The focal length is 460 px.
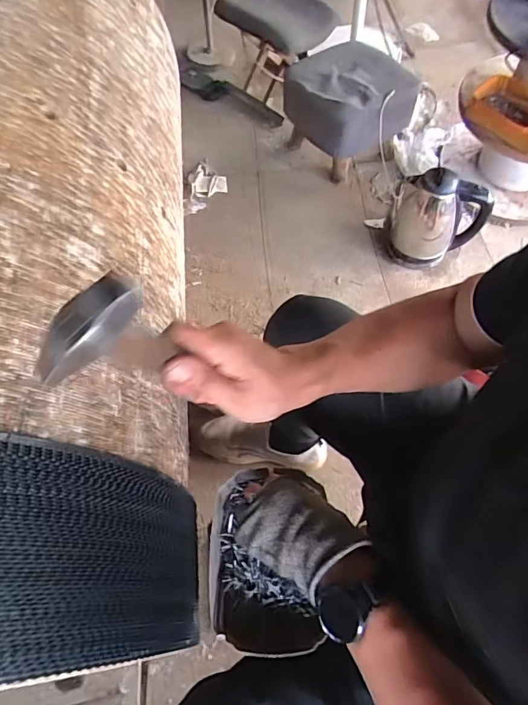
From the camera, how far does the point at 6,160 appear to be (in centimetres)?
45.3

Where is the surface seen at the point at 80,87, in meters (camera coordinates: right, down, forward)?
(-0.227, -0.329, 0.573)

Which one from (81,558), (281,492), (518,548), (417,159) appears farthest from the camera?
(417,159)

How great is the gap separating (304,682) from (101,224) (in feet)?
1.76

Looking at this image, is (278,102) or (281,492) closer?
(281,492)

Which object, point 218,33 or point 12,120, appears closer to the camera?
point 12,120

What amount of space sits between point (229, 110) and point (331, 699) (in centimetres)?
157.8

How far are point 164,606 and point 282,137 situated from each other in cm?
137.9

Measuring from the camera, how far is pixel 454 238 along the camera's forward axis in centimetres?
117.3

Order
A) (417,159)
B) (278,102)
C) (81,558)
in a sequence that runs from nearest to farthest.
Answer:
1. (81,558)
2. (417,159)
3. (278,102)

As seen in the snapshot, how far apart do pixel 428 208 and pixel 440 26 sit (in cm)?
101.3

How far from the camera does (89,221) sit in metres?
0.50

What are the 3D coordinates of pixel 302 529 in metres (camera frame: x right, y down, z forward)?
(0.037, 0.171, 0.446)

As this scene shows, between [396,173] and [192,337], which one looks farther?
[396,173]

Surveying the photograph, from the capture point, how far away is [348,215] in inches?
50.90

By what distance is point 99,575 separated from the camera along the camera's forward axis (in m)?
0.35

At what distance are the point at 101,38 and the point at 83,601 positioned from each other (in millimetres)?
709

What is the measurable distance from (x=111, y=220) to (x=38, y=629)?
400mm

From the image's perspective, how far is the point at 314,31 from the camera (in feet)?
4.25

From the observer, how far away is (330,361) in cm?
41.3

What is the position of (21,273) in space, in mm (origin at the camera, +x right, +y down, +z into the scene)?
(-215, -70, 409)

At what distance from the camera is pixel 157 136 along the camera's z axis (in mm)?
709

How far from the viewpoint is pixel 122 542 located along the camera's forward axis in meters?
0.39
